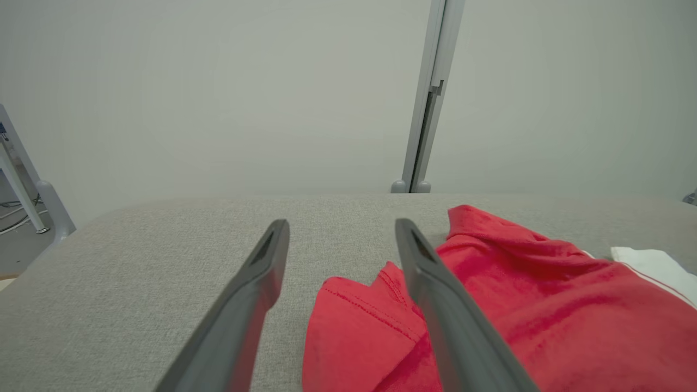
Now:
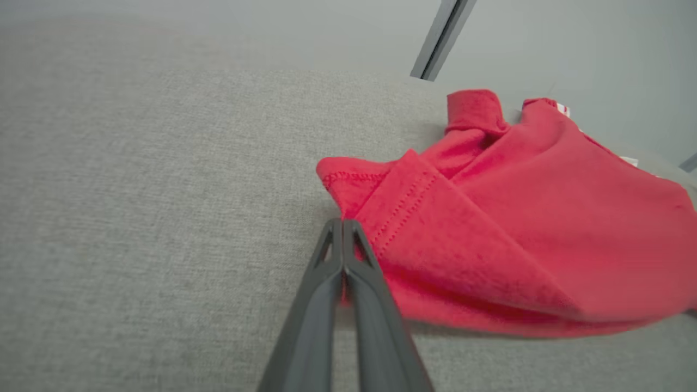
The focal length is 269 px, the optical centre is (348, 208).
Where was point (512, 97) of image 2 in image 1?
[500, 173]
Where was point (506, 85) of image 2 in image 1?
[490, 166]
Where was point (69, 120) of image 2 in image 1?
[133, 319]
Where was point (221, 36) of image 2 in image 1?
[240, 207]
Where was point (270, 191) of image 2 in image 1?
[288, 355]
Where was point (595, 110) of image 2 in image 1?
[584, 164]
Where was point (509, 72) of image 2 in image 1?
[489, 155]
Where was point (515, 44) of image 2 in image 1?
[485, 134]
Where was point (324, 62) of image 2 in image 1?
[322, 207]
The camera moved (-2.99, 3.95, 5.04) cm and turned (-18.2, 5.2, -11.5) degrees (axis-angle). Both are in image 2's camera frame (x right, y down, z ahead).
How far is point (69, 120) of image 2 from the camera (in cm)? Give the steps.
Match in image 1: (133, 319)
Lens distortion: too large to triangulate
Depth by eye ≈ 15.6 cm
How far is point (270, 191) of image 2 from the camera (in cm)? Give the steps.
Match in image 1: (288, 355)
Lens distortion: small
With the camera's turn undone = (288, 355) rotated by (18.2, -5.2, 11.5) degrees = (251, 245)
Parallax in y = 245 − 191 = 54 px
Pixels from centre = 245 − 208 = 37 px
Depth = (focal length × move down − pixels from centre × move ahead) / parallax = (269 × 3.95 − 37 × 5.04) / 54 = (1062.55 − 186.48) / 54 = 876.07 / 54 = 16.2 cm
